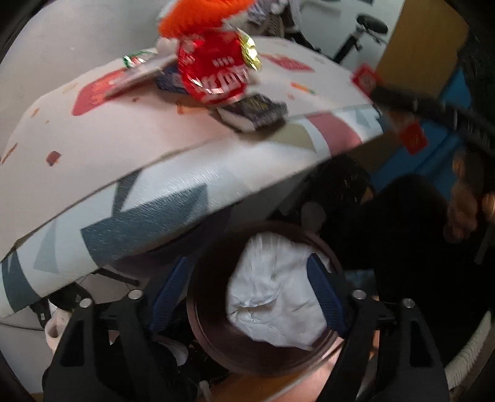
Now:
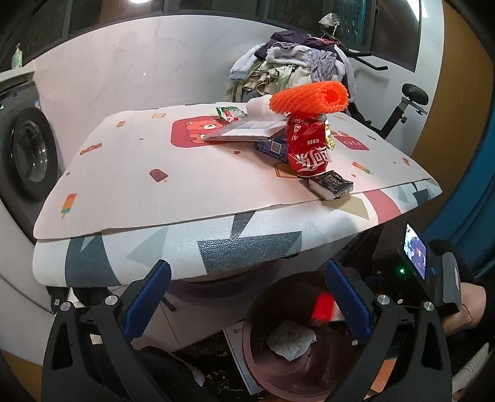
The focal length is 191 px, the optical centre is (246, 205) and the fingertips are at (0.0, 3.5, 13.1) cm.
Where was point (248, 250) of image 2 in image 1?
[134, 227]
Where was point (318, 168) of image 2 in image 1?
[233, 92]
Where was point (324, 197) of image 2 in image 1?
[240, 128]
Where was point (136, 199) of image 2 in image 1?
[34, 196]
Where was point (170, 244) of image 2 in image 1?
[60, 241]
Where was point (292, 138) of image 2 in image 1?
[184, 59]
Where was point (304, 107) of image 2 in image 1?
[191, 16]
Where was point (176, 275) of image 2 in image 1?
[73, 276]
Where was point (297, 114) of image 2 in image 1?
[189, 30]
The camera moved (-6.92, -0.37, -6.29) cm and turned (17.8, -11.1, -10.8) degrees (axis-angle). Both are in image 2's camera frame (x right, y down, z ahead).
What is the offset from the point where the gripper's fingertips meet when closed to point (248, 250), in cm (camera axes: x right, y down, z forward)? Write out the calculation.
Match in image 1: (134, 227)
Lens distortion: too large to triangulate
Estimated depth ≈ 19.7 cm
Right of the camera ≈ 0.2 cm
Down from the camera ≈ 4.8 cm
From the fingertips = (right, down, depth) − fingertips = (0.2, 4.8, 19.7) − (0.0, 3.5, 13.1) = (0.2, 1.3, 6.6) cm
Between the fingers? no
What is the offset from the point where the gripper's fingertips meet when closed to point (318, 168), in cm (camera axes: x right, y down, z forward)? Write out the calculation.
Match in image 1: (233, 92)
Lens distortion: too large to triangulate
Estimated depth ≈ 26.6 cm
Right of the camera ≈ 10.8 cm
Down from the camera ≈ -5.6 cm
From the fingertips = (right, down, depth) − fingertips = (10.8, -5.6, 26.6) − (0.0, 3.5, 13.1) = (10.8, -9.1, 13.5) cm
Between the fingers? no
